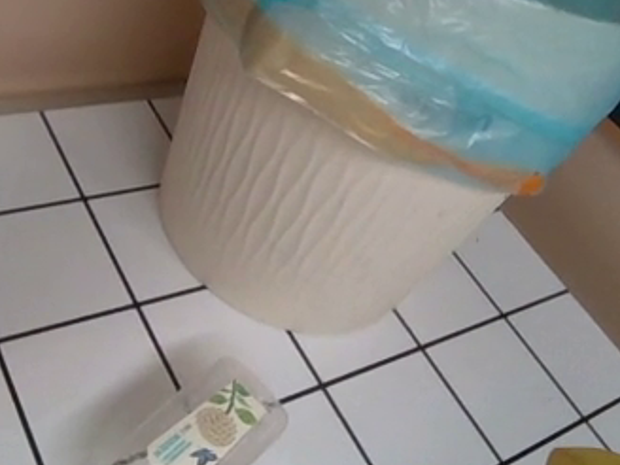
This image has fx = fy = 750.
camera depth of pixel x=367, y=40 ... 34.8 cm
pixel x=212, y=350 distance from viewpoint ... 51.3 cm
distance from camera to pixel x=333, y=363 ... 54.8 cm
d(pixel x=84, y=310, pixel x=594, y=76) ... 33.6 cm
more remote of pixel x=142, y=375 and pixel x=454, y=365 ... Pixel x=454, y=365
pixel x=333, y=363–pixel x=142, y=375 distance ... 14.3 cm
